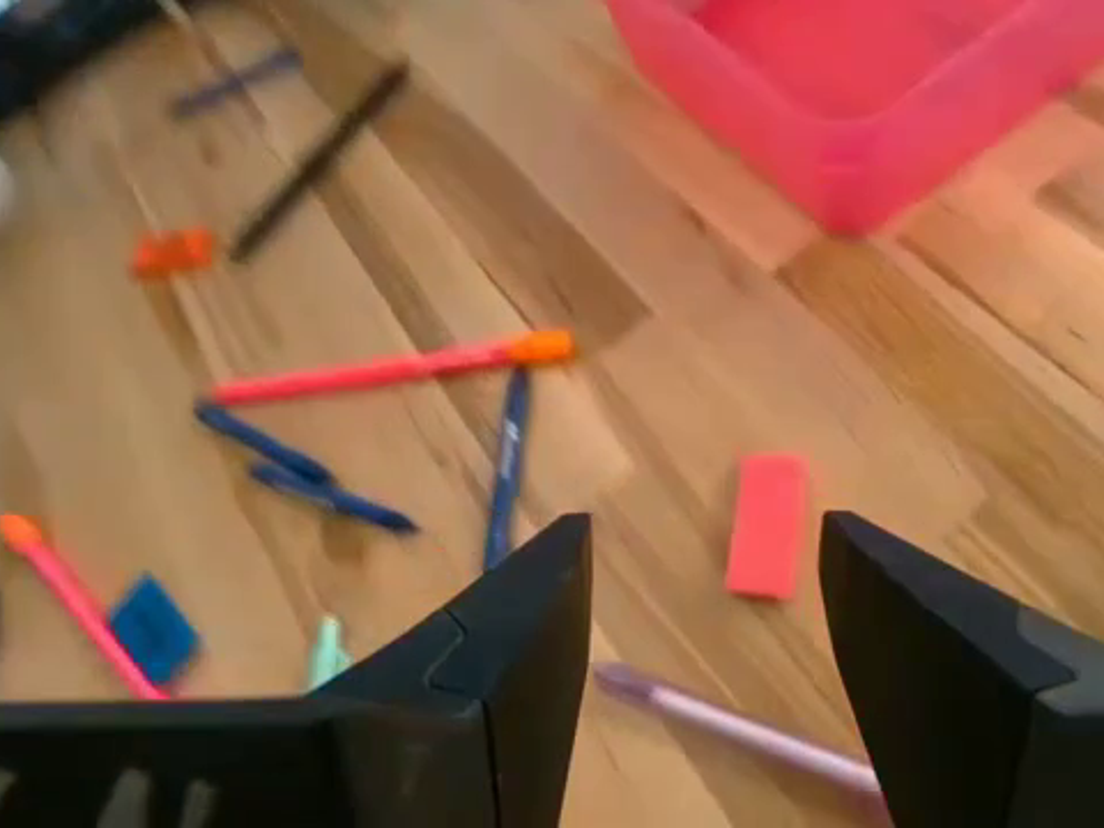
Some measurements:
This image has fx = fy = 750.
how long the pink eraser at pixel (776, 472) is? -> 0.050 m
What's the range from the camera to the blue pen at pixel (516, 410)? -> 0.298 m
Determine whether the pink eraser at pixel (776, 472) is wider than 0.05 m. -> no
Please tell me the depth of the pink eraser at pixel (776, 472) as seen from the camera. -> 0.262 m
